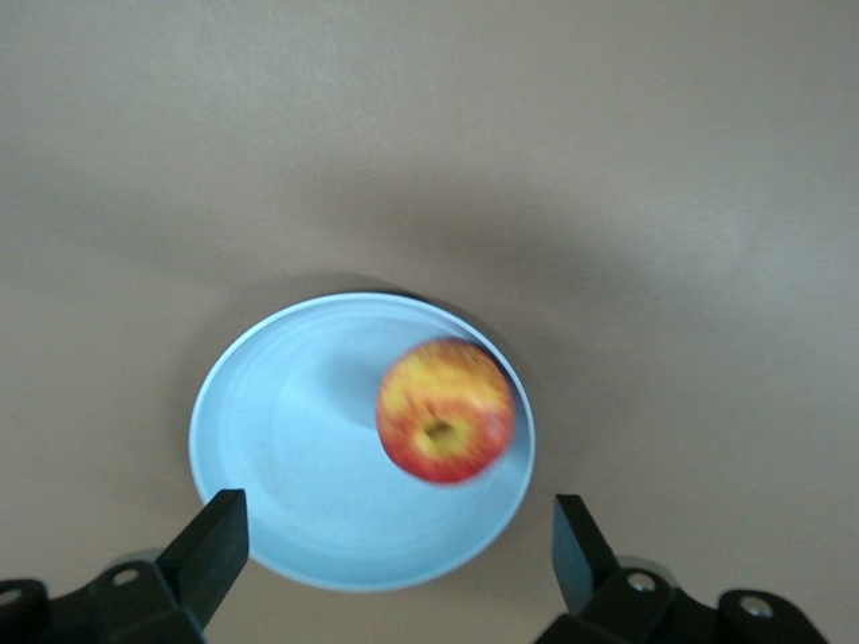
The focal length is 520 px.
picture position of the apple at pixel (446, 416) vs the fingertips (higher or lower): Higher.
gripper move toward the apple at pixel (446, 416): 1.6 cm right, 1.0 cm up, 9.5 cm forward.
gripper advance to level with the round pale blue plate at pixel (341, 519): 17.1 cm.
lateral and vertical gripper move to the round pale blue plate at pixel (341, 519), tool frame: 5.1 cm left, 7.9 cm down.
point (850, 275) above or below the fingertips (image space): Above.
